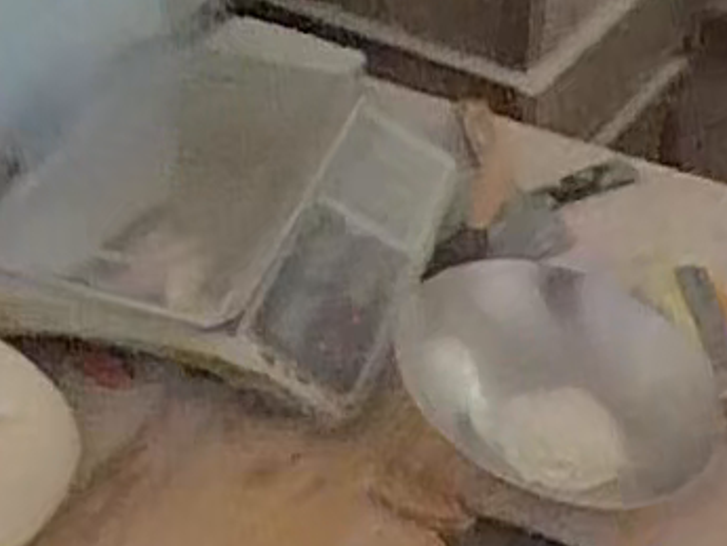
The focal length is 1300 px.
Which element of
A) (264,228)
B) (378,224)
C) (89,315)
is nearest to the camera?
(89,315)

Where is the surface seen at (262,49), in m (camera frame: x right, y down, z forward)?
(-0.094, -0.209, 1.207)

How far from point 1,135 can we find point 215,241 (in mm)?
213

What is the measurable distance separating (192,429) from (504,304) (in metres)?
0.25

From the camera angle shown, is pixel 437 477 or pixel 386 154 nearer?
pixel 437 477

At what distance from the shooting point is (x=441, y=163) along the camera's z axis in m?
1.14

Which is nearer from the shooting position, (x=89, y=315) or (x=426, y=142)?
(x=89, y=315)

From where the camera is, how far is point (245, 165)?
3.797 ft

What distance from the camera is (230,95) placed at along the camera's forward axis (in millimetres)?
1103

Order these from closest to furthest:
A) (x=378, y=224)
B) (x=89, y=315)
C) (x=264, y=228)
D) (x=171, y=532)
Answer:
(x=171, y=532), (x=89, y=315), (x=378, y=224), (x=264, y=228)

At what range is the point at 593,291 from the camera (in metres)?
0.99

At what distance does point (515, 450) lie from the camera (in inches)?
36.22

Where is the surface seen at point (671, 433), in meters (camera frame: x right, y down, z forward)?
(0.217, 0.113, 0.926)

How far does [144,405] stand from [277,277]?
5.78 inches

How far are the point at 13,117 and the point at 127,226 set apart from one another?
0.460 ft

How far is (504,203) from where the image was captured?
112.7 cm

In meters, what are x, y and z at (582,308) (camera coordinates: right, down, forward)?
(0.165, 0.027, 0.982)

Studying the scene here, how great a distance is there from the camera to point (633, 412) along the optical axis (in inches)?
36.84

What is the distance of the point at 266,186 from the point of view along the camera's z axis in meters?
1.17

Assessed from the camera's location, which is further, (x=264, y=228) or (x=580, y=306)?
(x=264, y=228)

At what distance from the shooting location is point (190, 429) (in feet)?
3.07

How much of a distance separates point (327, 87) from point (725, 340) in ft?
1.37

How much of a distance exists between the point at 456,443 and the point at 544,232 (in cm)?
25.9
